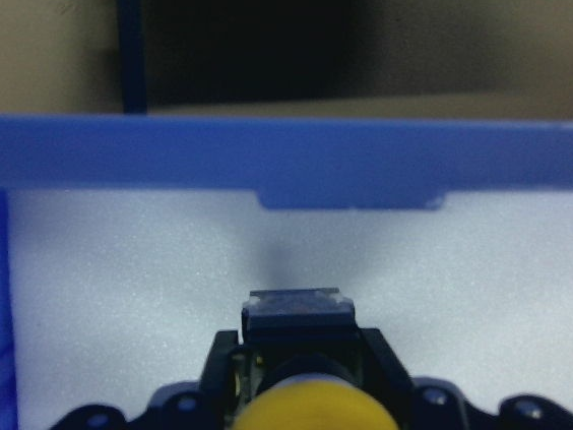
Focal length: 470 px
distance gripper fingertips→the yellow button at (310, 409), in millimetres? No need to be exact. Leave out the unit. 54
